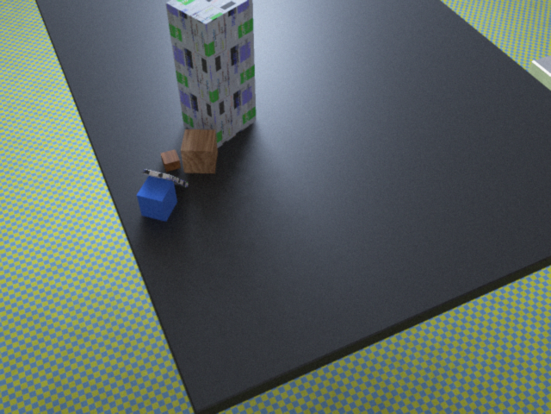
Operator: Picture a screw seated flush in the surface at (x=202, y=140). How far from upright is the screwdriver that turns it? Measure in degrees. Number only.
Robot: 0
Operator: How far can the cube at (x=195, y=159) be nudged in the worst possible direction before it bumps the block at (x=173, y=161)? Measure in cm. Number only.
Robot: 0.7
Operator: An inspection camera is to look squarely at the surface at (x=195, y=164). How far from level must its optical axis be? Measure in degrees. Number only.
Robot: 0
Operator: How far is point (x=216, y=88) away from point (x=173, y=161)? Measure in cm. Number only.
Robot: 13.7
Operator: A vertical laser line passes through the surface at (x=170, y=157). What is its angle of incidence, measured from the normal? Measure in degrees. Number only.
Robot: 1
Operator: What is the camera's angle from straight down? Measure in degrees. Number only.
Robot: 41
